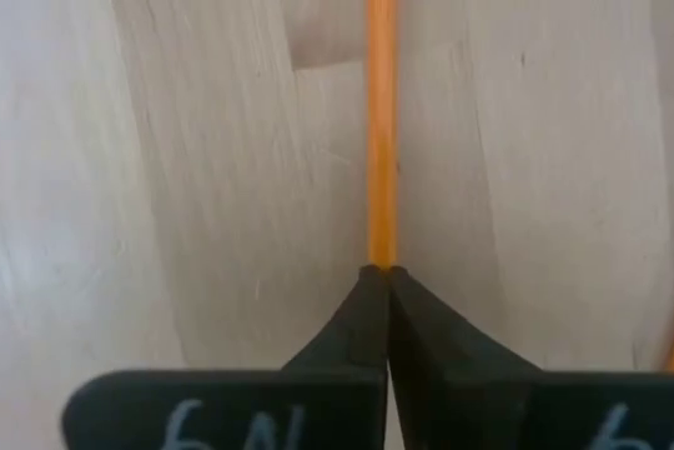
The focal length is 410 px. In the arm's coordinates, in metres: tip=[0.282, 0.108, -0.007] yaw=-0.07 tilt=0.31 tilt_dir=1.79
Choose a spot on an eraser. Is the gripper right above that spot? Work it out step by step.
Eraser: pixel (380, 258)
Where the gripper would land: (387, 292)
Offset right in the image ≈ -0.002 m
Offset up in the image ≈ 0.010 m
Image right, in the arm's axes = (cos(yaw), sin(yaw)) = (cos(-0.07), sin(-0.07)) = (0.998, -0.070)
Image up, in the arm's axes = (-sin(yaw), cos(yaw)) = (0.070, 0.998)
Move = offset right * image right + offset up * image up = -0.002 * (0.998, -0.070) + 0.010 * (0.070, 0.998) = (-0.001, 0.010) m
Target = tip + move = (0.282, 0.108) + (-0.001, 0.010) = (0.281, 0.118) m
Distance to move = sqrt((-0.001)^2 + 0.010^2) = 0.010 m
Lined up (within 0.02 m)? 0.010 < 0.02, so yes
